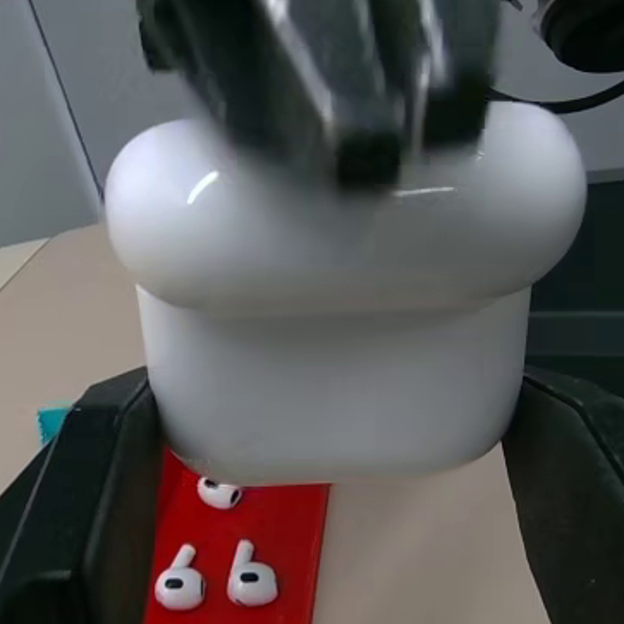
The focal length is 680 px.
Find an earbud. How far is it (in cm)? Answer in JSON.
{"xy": [251, 585], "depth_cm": 23.1}
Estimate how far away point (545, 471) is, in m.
0.082
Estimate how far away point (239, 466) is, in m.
0.089
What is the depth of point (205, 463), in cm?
8.9
